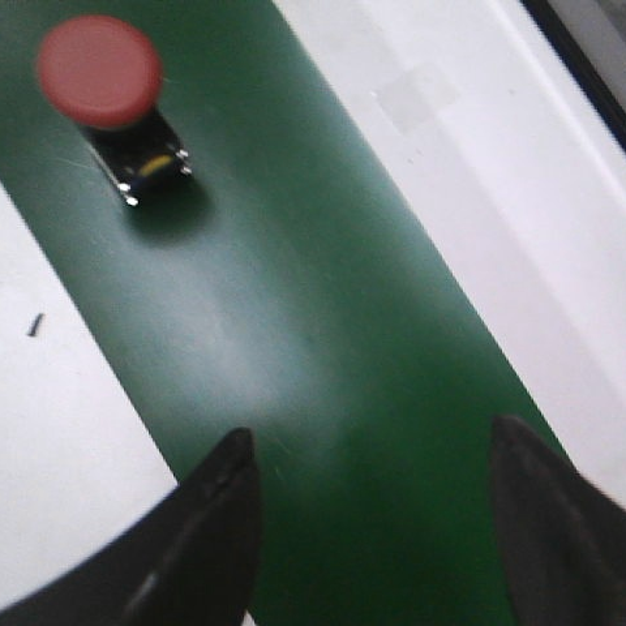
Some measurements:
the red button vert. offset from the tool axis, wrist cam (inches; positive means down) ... -2.7
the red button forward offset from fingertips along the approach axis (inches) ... 3.6
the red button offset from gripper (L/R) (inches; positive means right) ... -3.0
